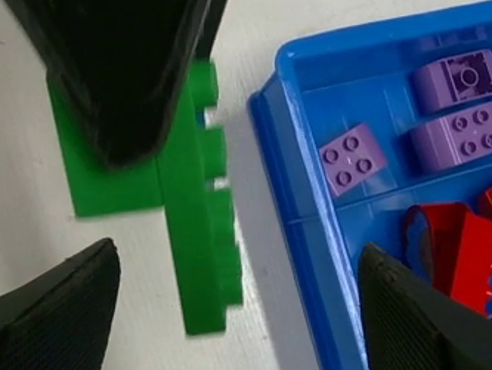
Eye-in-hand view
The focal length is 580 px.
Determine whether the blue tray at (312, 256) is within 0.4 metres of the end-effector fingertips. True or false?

true

